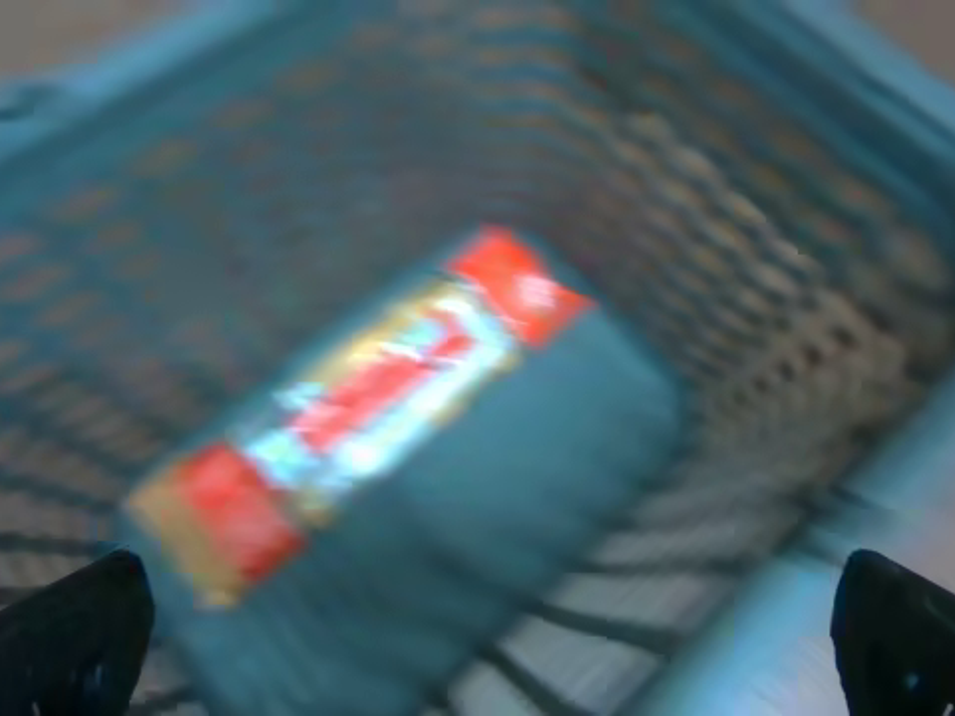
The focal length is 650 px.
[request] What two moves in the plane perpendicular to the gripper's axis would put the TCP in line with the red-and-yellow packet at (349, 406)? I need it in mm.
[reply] To center the red-and-yellow packet at (349, 406) on the tool axis, the gripper moves 88 mm to the left and 145 mm down.
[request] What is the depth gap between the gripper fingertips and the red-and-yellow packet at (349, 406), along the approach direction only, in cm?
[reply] Estimated 30.2 cm.
